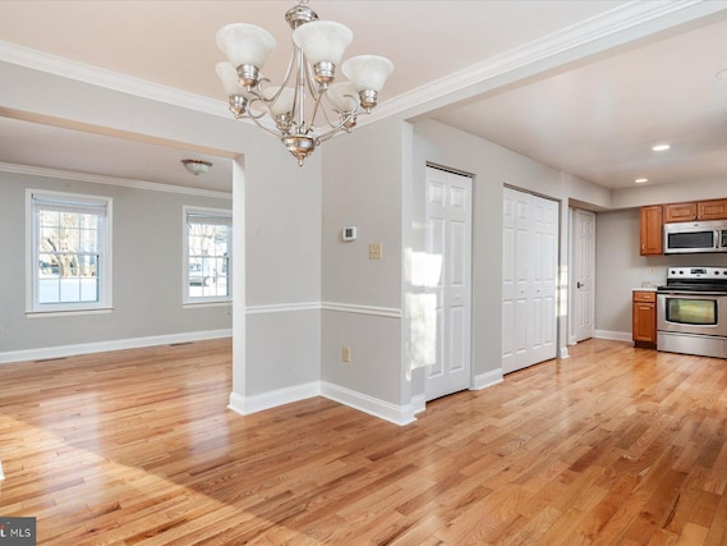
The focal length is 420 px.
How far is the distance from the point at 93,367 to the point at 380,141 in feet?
14.2

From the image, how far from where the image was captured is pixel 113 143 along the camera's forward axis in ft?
14.1

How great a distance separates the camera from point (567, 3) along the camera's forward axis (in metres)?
2.03

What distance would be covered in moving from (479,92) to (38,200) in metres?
5.69

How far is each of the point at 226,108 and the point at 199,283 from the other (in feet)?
14.3

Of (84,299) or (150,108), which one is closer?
(150,108)

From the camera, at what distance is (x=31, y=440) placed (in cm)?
286

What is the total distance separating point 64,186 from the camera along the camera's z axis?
559cm

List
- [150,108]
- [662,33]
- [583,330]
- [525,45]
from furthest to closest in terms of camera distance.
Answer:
[583,330] > [150,108] > [525,45] > [662,33]

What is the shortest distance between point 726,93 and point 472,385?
3.05 metres

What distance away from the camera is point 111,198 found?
236 inches

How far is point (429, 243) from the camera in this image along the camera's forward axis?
366 centimetres

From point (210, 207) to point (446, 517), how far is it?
6.29m

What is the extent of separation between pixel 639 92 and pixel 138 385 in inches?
201

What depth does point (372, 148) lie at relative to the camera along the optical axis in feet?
11.4

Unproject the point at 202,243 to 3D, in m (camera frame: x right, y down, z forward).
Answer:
(-2.73, -0.50, 7.07)

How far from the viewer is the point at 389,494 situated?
7.33ft

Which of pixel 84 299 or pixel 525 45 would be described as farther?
pixel 84 299

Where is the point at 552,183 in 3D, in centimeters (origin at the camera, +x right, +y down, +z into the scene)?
(234, -111, 525)

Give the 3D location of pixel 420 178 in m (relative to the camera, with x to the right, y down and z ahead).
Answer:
(0.47, -0.78, 3.49)

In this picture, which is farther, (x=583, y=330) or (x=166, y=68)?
(x=583, y=330)

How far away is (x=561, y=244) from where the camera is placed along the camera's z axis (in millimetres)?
5475

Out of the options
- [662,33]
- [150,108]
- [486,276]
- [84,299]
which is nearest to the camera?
[662,33]
